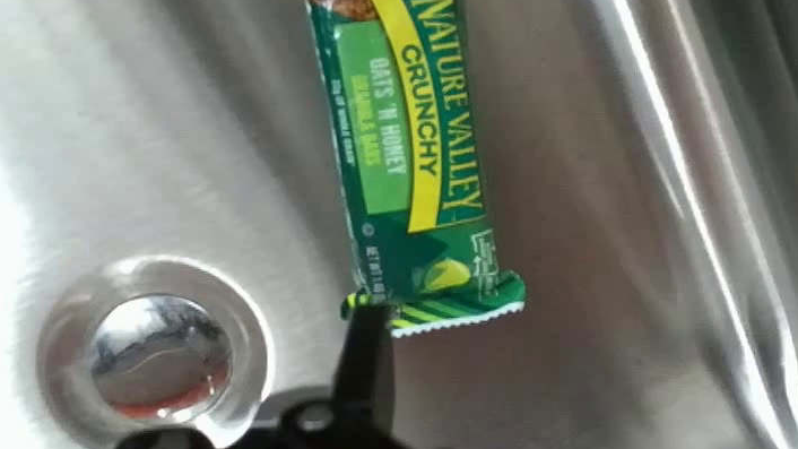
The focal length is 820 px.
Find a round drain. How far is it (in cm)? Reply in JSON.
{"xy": [152, 342], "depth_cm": 25.3}
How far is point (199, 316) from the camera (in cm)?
25.4
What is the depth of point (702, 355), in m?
0.269
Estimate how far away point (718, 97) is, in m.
0.234
